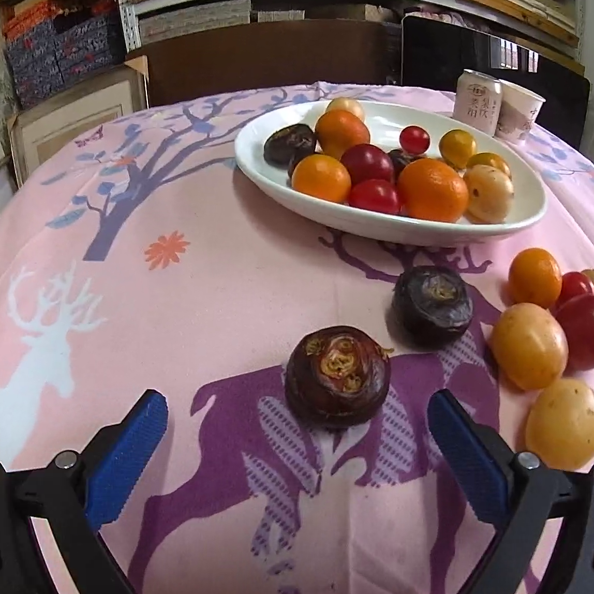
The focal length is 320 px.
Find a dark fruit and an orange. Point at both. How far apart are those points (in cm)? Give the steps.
Dark fruit: pixel (337, 383), depth ≈ 11.2 cm
Orange: pixel (431, 191), depth ≈ 16.0 cm
Gap across the image ≈ 11.1 cm
Depth gap = 16.0 - 11.2 = 4.8 cm
Straight-line distance = √(gap across the image² + depth gap²) = √(11.1² + 4.8²) = 12.1 cm
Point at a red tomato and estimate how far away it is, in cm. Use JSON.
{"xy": [374, 196], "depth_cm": 16.9}
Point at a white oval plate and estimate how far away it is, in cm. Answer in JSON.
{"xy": [385, 121], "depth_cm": 30.1}
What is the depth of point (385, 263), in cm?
17.8
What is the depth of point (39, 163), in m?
0.840
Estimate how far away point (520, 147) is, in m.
0.323
